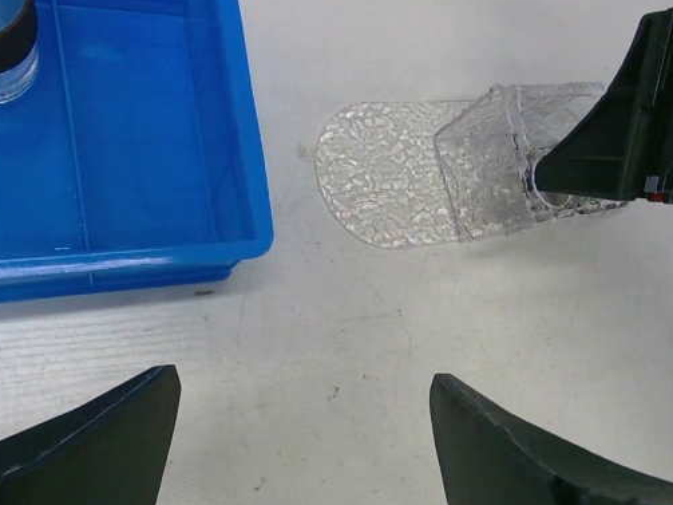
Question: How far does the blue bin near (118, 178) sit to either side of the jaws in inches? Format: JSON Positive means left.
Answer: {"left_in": 4.9}

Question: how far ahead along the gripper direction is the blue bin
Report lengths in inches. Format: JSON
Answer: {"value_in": 7.7}

